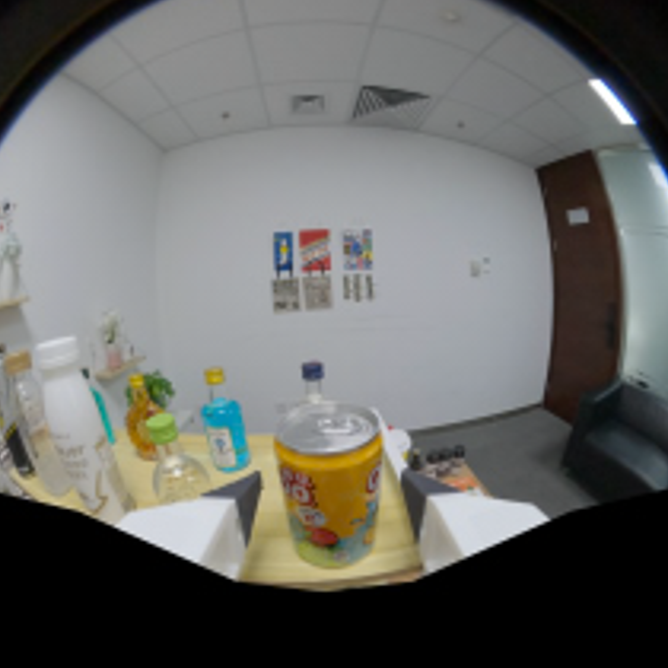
From this vantage point, how far off is the tan table near (x=271, y=561)? -> 0.13 m
Distance of the orange bottle near (x=138, y=415) from the lens? -> 0.22 m
Hey, which is nearer the camera, pixel (x=147, y=179) or the blue cap near (x=313, y=373)? -> the blue cap near (x=313, y=373)
between the yellow cap near (x=214, y=376) and pixel (x=535, y=443) which is further from camera -> pixel (x=535, y=443)
Based on this photo, what's the distance between the yellow cap near (x=214, y=376) and the tan table near (x=271, y=561)? -> 0.16 m
distance from camera to pixel (x=243, y=201)? -> 1.77 m
